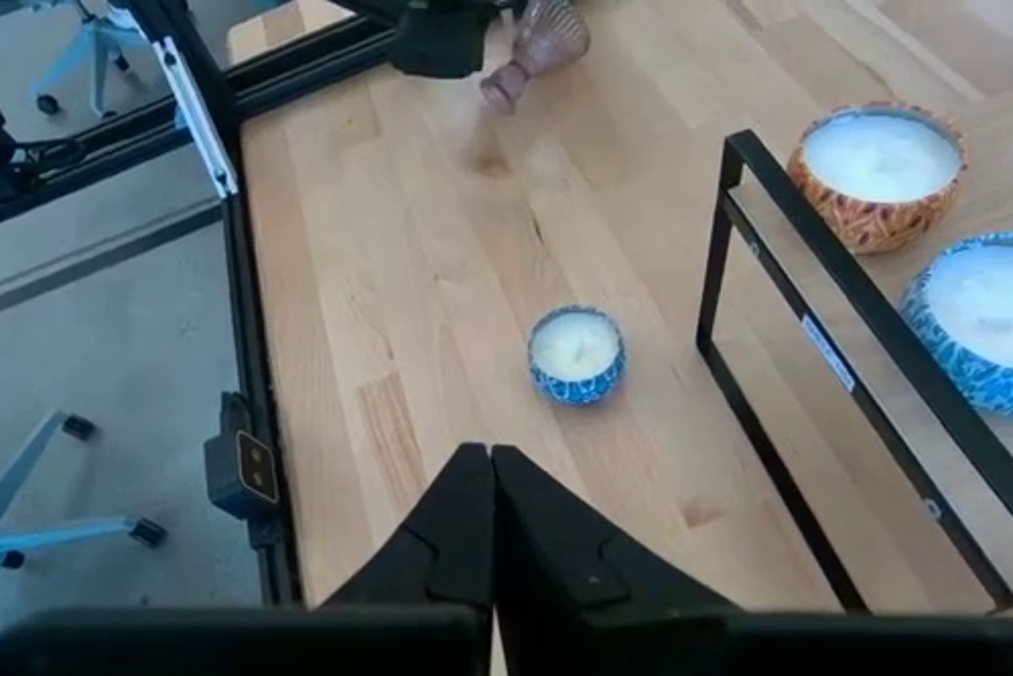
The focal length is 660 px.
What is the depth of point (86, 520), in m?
1.42
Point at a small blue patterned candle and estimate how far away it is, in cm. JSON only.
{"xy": [577, 344], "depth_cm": 42.9}
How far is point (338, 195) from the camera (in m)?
0.60
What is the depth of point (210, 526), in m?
1.41
